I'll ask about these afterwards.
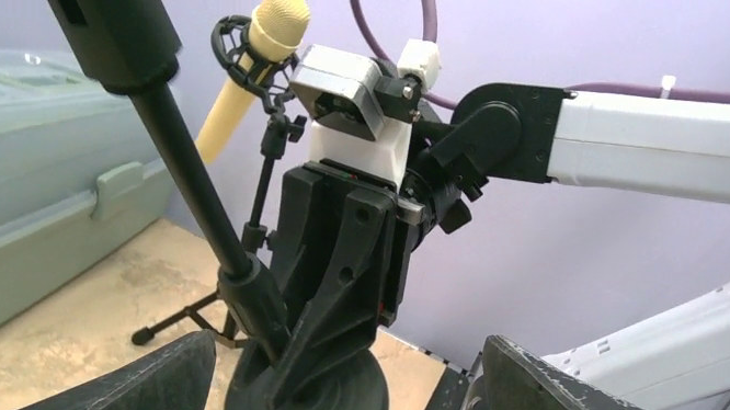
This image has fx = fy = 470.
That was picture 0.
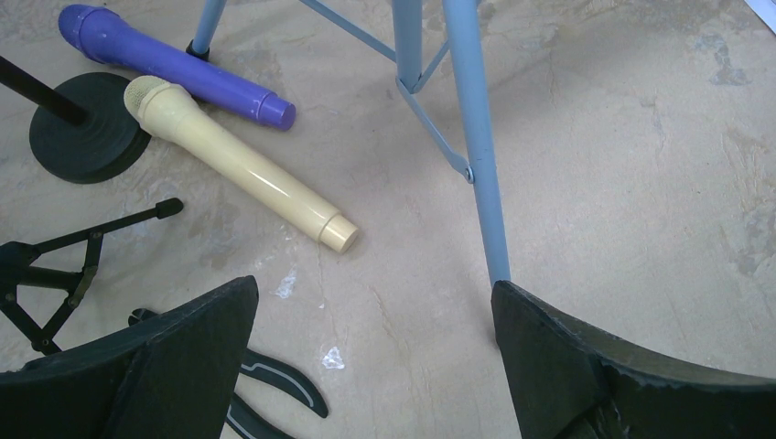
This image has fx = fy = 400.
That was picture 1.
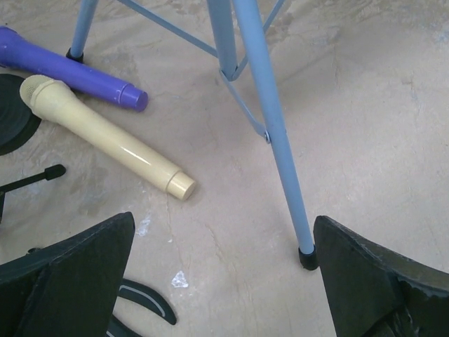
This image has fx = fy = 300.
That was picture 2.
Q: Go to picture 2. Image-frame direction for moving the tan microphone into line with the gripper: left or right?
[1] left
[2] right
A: 2
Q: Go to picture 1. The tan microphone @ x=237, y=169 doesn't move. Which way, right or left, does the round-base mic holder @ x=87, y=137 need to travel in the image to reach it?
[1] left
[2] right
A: 2
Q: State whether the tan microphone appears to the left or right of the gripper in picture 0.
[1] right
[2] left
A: 2
